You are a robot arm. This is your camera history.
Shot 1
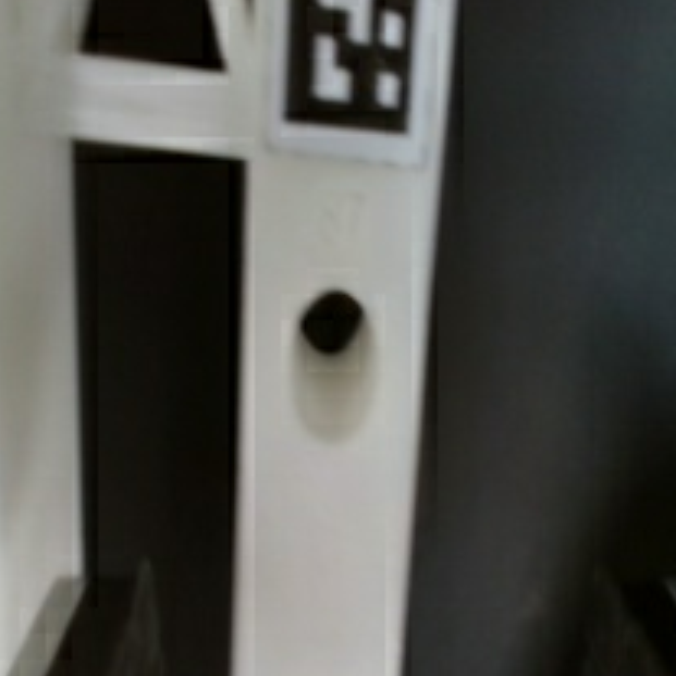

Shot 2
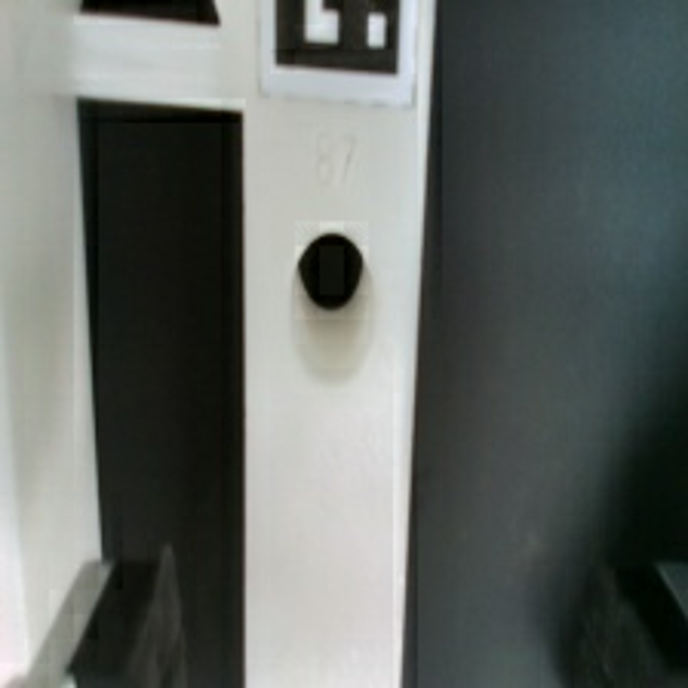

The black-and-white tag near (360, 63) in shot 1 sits 0.080 meters from the camera.
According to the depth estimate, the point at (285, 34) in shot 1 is 0.079 meters from the camera.
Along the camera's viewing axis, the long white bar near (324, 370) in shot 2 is 0.086 meters out.
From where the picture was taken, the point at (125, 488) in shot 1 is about 0.120 meters away.
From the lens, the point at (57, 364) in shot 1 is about 0.105 meters away.
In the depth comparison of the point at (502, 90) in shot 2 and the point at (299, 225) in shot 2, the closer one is the point at (299, 225) in shot 2.
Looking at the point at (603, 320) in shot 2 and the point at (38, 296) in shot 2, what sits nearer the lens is the point at (38, 296) in shot 2.
